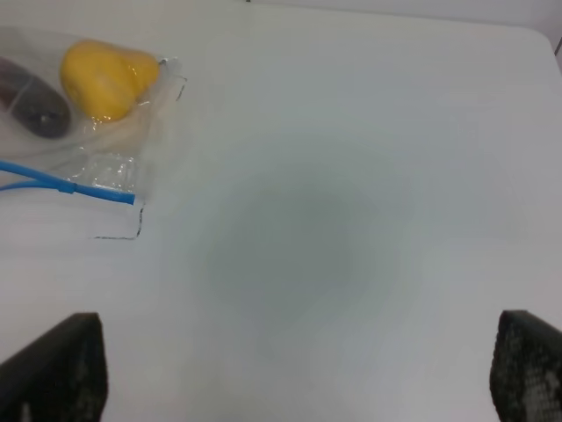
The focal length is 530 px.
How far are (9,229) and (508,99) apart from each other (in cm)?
52.6

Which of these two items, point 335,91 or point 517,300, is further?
point 335,91

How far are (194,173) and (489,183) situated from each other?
0.285 metres

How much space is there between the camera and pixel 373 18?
2.301 ft

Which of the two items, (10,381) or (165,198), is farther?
(165,198)

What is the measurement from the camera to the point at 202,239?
1.533ft

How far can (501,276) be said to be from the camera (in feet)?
1.483

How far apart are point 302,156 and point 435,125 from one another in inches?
5.96

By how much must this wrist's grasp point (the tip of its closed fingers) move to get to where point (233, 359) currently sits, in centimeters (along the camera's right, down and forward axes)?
(-3.9, 7.9, 27.8)

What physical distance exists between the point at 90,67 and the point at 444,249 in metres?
0.369

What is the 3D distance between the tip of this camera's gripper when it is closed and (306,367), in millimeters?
289

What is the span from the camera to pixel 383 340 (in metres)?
0.411

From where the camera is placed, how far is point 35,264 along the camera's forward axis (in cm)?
44.6

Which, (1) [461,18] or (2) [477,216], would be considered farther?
(1) [461,18]

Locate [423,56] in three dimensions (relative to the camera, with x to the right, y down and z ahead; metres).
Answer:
(0.170, -0.187, 0.651)

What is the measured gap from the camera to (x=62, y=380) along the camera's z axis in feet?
0.356

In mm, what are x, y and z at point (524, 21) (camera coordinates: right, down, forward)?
(311, -245, 696)

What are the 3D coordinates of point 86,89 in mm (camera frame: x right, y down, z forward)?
(-189, -118, 518)

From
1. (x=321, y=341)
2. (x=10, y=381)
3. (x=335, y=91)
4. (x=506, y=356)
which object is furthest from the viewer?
(x=335, y=91)

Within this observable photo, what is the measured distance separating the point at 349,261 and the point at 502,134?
0.786 feet

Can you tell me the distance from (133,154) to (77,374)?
0.433m

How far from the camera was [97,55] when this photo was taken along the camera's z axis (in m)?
0.517

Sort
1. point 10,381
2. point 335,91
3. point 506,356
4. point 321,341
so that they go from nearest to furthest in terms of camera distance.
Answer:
point 10,381, point 506,356, point 321,341, point 335,91

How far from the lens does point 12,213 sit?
47.8 cm

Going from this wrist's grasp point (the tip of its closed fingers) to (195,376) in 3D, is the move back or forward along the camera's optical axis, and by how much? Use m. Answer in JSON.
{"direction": "forward", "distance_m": 0.268}

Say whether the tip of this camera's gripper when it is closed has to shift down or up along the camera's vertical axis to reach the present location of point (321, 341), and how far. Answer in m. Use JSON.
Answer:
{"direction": "down", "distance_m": 0.069}

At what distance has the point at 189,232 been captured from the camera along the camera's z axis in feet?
1.549
